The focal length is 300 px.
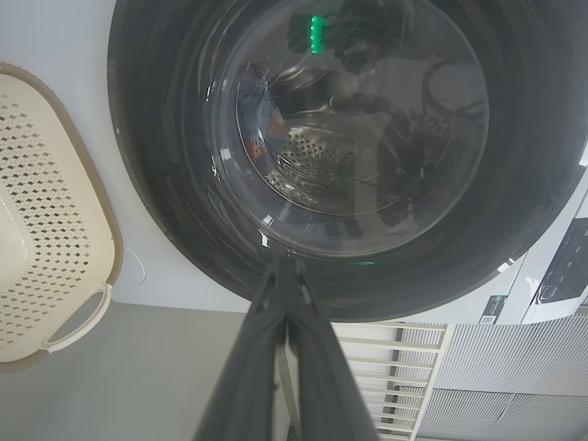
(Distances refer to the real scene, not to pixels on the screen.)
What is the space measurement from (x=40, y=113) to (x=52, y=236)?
18.0cm

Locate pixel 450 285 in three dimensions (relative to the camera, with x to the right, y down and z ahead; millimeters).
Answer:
(187, 78, 359)

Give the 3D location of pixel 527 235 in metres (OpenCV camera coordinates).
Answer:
(0.239, 0.016, 0.303)

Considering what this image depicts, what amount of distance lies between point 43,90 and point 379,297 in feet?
1.55

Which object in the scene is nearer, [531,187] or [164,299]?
[531,187]

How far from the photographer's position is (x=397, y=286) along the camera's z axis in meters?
0.39

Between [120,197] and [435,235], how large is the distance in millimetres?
415

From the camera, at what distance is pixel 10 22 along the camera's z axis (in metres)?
0.30

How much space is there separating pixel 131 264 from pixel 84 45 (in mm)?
321

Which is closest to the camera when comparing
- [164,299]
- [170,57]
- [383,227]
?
[170,57]

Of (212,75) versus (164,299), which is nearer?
(212,75)

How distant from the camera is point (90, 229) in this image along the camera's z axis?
419 mm

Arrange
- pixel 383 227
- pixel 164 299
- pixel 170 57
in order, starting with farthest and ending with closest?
1. pixel 164 299
2. pixel 383 227
3. pixel 170 57

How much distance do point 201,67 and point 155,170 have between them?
12.4cm

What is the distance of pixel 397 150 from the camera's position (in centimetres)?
34.9

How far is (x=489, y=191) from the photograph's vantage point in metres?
0.30

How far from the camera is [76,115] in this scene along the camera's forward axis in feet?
1.17

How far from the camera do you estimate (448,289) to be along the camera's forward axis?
361 mm

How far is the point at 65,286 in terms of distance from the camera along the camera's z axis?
406mm

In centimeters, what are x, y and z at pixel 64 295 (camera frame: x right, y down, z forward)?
(-30.6, 10.0, 39.4)

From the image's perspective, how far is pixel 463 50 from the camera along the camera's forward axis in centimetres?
26.7

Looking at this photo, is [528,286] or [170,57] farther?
[528,286]

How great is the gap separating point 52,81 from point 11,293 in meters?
0.29
